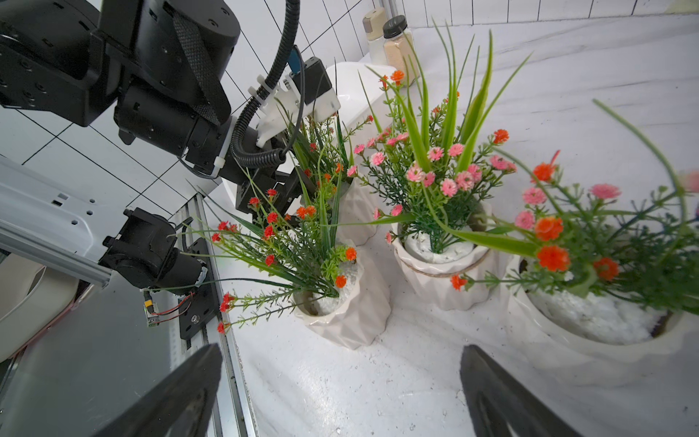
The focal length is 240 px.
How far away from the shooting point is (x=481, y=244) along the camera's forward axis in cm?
14.0

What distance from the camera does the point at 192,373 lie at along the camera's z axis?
7.7cm

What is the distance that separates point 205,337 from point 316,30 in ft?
2.281

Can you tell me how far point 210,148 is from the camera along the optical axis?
22.2 centimetres

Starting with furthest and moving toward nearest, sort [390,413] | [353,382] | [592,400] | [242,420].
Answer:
[242,420], [353,382], [390,413], [592,400]

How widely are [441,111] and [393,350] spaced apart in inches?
8.58

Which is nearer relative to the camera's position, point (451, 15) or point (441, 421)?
point (441, 421)

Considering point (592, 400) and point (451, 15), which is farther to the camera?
point (451, 15)

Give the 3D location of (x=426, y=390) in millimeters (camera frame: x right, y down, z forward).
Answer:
(77, 142, 216)

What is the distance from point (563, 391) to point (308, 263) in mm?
212

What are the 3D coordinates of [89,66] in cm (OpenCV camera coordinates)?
(-17.3, -9.8, 16.9)

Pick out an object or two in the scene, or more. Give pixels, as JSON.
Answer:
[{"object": "pot", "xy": [356, 212]}]

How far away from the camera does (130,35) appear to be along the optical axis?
16.5 cm

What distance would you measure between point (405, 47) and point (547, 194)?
1.497ft

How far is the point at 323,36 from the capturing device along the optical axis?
0.650 metres

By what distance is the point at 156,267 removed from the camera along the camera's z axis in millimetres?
356

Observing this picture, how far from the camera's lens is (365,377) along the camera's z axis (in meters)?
0.244

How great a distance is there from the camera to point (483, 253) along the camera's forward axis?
187mm
